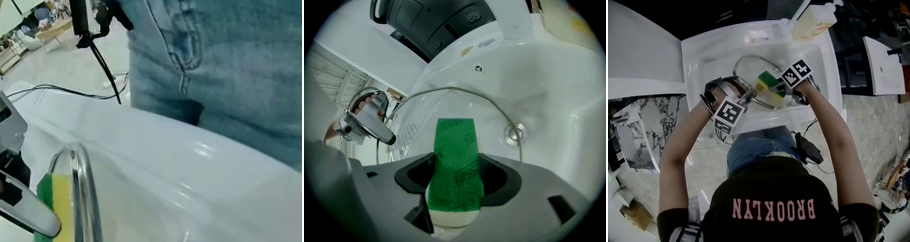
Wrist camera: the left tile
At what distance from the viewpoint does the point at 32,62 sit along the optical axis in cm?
271.0

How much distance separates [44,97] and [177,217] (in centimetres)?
26.9

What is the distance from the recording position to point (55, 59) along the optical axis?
2.49 m

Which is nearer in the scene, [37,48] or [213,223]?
[213,223]

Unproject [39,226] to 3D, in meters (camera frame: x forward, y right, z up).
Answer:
(0.113, -0.101, -0.100)

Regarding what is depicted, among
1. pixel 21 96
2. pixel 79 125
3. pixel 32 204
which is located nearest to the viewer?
pixel 32 204

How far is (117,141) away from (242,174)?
12.6 cm

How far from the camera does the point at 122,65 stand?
1.91m

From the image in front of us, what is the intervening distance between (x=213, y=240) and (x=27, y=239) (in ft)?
1.16

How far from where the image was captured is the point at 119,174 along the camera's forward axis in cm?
16.5

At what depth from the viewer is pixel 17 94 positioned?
29.1cm

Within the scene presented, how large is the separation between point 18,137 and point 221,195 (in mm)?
215

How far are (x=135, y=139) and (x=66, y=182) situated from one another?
0.324ft

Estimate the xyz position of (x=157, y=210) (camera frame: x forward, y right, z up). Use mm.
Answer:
(144, 10, -79)

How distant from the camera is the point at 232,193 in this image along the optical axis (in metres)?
0.14

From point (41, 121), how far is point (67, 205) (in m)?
0.14

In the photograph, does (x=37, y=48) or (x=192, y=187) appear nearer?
(x=192, y=187)

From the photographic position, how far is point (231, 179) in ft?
0.48

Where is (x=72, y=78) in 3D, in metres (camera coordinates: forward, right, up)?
(1.971, -0.939, 0.571)

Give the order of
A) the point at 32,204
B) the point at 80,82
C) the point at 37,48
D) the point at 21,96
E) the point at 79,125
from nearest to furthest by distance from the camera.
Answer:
1. the point at 32,204
2. the point at 79,125
3. the point at 21,96
4. the point at 80,82
5. the point at 37,48

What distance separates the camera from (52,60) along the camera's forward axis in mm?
2478

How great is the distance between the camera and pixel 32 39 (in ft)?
9.86

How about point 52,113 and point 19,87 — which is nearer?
point 52,113
